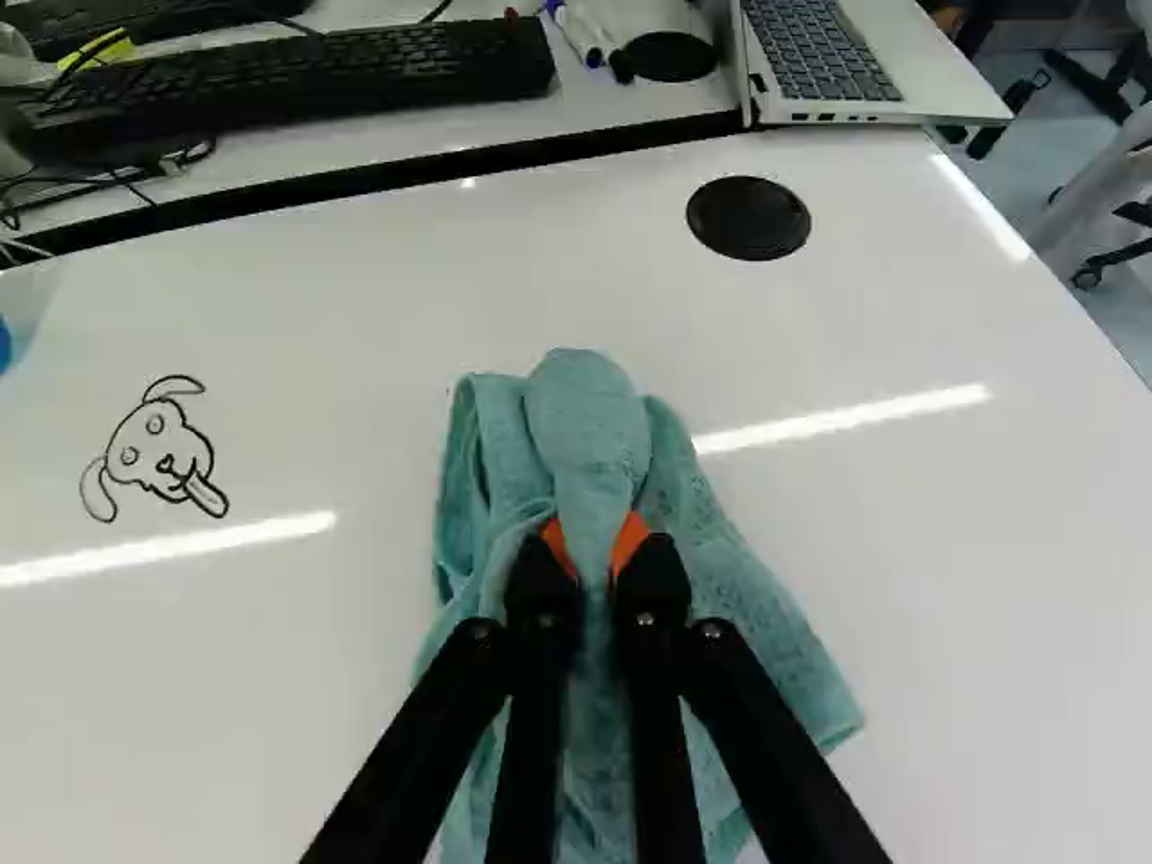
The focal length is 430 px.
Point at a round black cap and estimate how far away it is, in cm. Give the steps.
Location: (747, 218)
Opposite edges: (686, 218), (810, 218)
Apparent size = 810 - 686 = 124 px
True size ~ 9.1 cm
Depth = focal length * true size / apparent size = 430 * 9.1 / 124 = 31.6 cm
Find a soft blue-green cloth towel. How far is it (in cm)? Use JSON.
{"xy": [587, 422], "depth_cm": 16.6}
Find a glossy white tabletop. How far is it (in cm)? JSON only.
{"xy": [272, 701], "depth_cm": 18.8}
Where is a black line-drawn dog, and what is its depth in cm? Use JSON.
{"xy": [162, 452], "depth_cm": 24.1}
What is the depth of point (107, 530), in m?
0.222
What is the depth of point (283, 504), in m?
0.228
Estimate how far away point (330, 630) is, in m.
0.201
